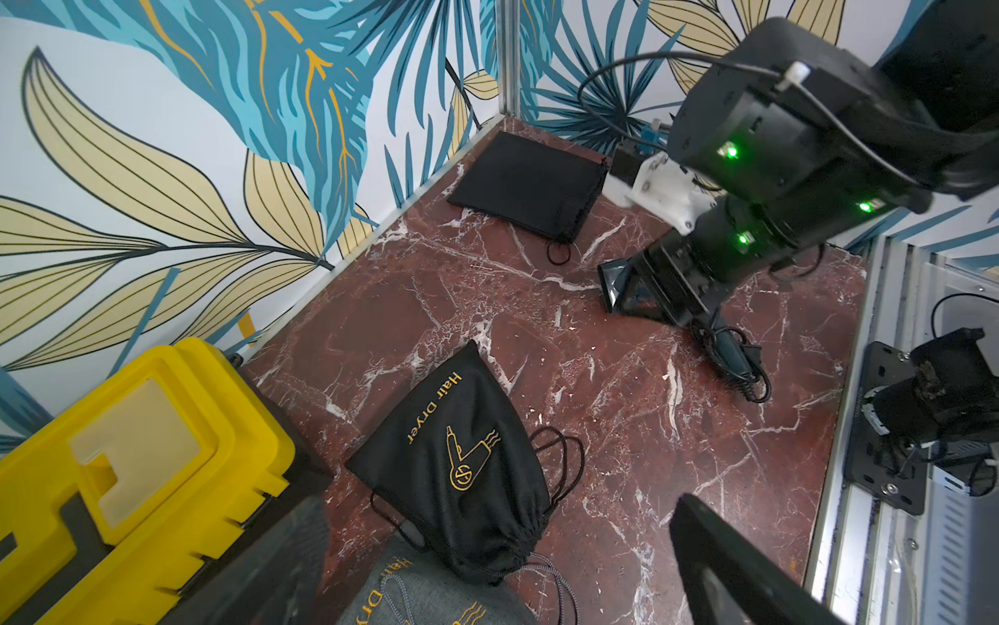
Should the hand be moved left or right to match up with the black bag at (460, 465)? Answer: Left
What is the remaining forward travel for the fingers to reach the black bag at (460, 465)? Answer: 21 centimeters
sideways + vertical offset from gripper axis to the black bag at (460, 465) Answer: Left 4 centimeters; down 22 centimeters
